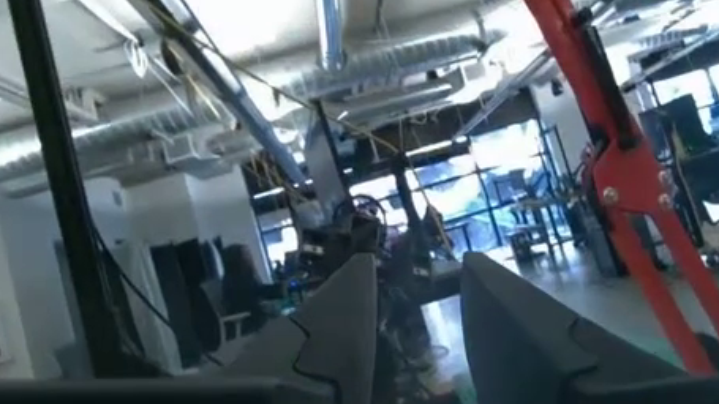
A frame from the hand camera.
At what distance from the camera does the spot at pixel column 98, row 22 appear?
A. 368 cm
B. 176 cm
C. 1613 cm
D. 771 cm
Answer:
A.
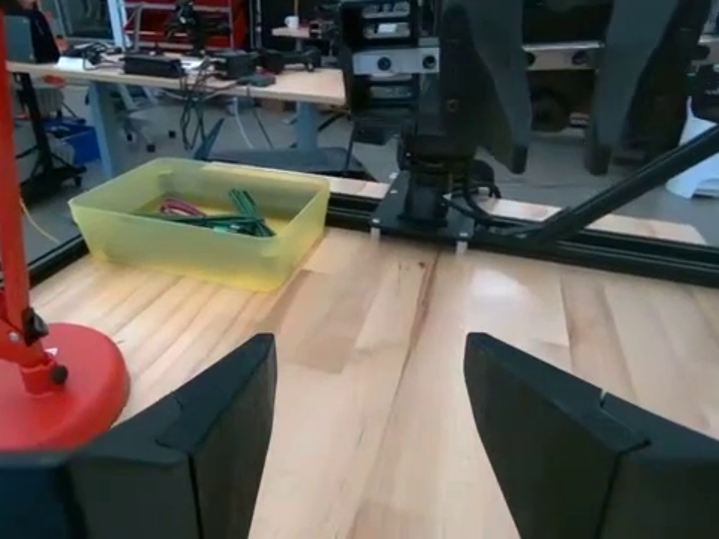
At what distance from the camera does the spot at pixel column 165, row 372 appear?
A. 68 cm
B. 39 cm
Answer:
B.
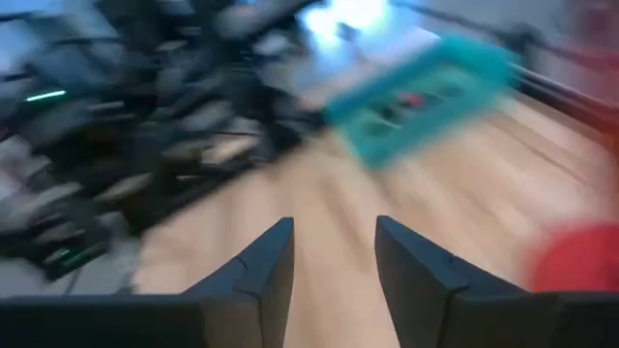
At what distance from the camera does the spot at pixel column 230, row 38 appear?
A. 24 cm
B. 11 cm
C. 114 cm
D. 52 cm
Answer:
D.
